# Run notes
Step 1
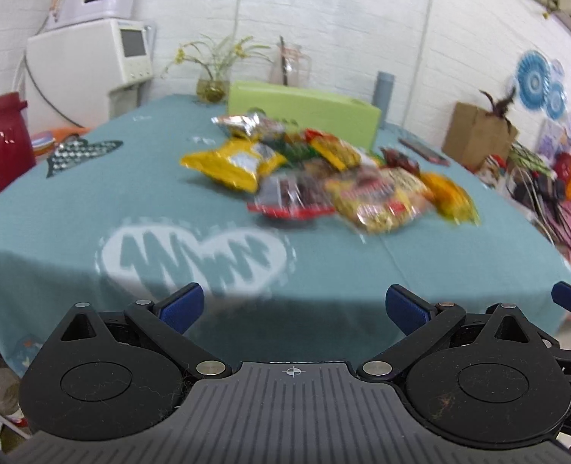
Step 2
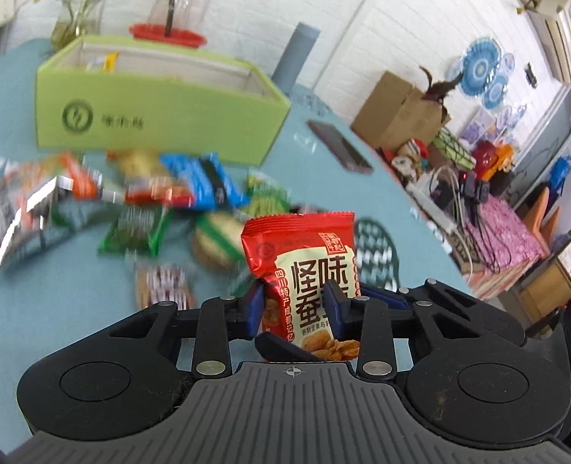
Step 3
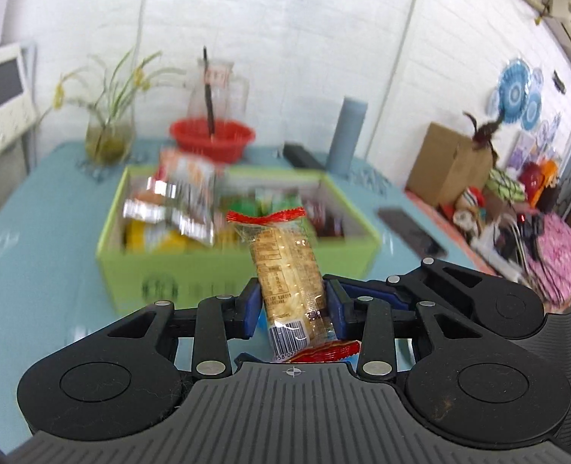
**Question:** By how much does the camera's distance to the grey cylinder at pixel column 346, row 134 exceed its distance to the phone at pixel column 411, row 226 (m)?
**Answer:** 0.093 m

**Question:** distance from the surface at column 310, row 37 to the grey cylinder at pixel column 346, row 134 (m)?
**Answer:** 0.264 m

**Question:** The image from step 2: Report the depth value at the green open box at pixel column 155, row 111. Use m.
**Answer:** 0.240 m

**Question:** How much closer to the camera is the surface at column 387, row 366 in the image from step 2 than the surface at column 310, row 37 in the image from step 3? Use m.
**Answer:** 0.505 m

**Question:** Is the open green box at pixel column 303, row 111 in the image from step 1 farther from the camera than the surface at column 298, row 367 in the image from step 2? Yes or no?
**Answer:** yes

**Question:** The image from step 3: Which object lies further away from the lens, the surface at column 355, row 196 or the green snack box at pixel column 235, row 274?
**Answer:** the surface at column 355, row 196

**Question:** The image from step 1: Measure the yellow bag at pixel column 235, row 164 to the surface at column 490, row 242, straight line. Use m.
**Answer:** 0.341 m

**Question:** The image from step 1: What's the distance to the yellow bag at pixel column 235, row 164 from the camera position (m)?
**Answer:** 0.289 m

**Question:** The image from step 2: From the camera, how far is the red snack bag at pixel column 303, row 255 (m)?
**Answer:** 0.150 m

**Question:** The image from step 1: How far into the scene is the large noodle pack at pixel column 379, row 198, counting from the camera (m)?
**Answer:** 0.291 m

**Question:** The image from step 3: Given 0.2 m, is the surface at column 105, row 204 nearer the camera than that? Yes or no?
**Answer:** no

